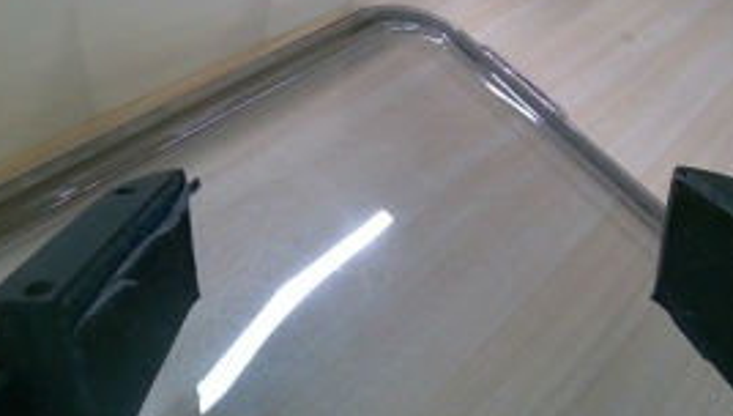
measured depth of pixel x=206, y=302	15.1 cm.
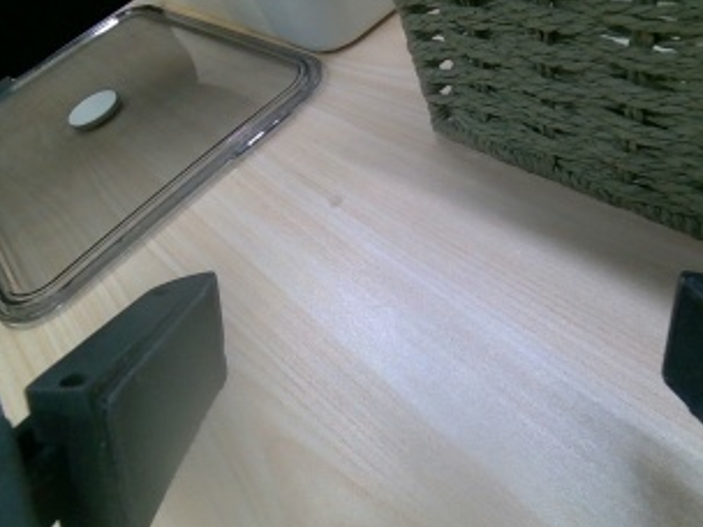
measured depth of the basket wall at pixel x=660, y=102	12.1 cm.
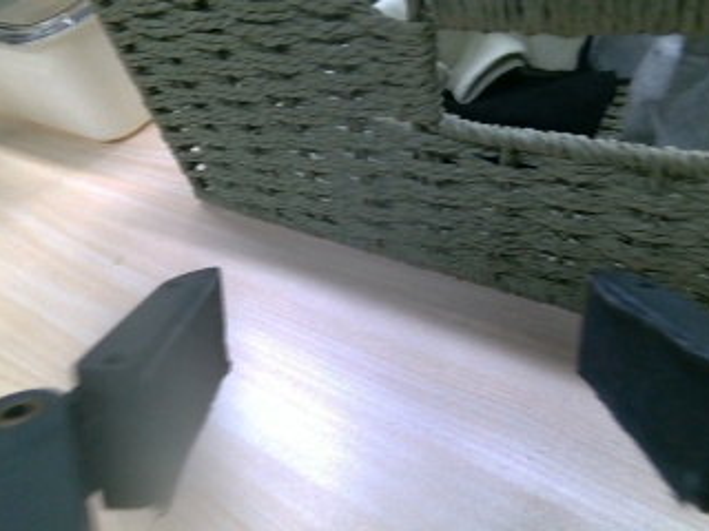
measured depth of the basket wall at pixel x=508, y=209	15.7 cm.
